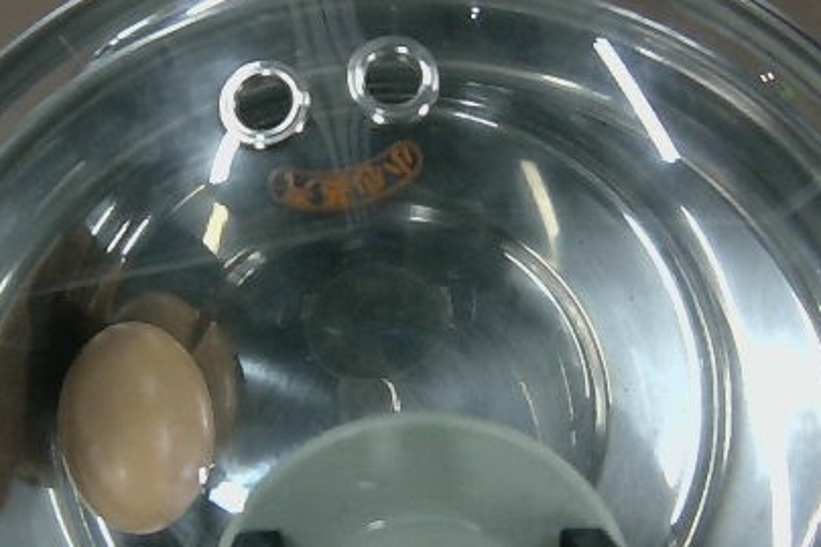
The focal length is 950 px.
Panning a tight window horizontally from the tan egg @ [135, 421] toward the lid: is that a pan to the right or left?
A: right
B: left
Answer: A: right
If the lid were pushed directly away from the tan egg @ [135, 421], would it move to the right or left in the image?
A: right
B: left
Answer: A: right
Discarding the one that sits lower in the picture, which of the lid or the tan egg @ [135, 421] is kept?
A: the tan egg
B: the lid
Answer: B: the lid
